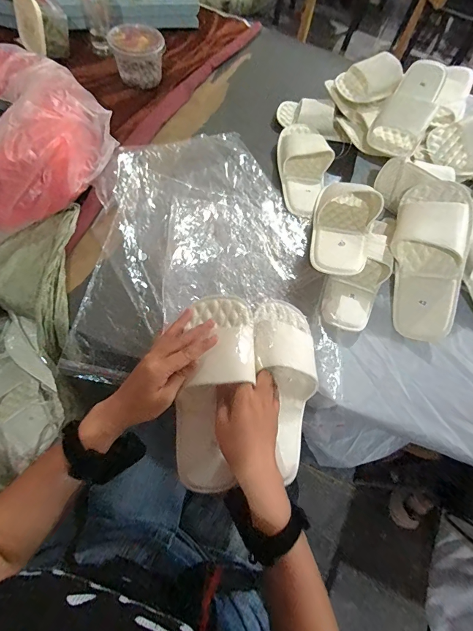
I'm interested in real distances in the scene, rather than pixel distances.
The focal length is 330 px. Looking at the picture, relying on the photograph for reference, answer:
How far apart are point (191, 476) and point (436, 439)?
355 mm

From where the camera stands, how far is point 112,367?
1.574 feet

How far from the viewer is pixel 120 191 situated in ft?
1.888

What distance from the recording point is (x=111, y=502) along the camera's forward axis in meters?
0.486

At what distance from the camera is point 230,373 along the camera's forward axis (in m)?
0.402

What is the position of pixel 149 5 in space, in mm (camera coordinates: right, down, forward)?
(-204, -729, 774)

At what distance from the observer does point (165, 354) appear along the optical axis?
1.251 feet

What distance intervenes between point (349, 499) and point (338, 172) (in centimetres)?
89.3

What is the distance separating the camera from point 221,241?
0.558 m

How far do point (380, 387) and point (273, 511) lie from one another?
0.257 m

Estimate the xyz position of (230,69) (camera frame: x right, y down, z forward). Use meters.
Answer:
(-0.014, -0.593, 0.792)

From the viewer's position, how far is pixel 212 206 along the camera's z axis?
0.585 meters

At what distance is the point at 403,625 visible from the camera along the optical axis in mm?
827

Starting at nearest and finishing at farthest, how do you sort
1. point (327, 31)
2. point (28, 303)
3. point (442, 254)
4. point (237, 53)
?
point (28, 303)
point (442, 254)
point (237, 53)
point (327, 31)

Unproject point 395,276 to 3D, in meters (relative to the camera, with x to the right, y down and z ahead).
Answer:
(0.268, -0.066, 0.556)

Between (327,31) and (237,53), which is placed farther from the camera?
(327,31)

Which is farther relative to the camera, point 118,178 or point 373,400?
point 118,178

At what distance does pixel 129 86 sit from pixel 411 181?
0.616m

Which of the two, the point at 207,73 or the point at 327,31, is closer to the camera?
the point at 207,73

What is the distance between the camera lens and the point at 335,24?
2114 millimetres

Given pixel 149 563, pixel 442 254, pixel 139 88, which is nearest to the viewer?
pixel 149 563

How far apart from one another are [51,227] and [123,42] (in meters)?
0.452

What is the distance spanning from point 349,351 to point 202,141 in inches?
19.65
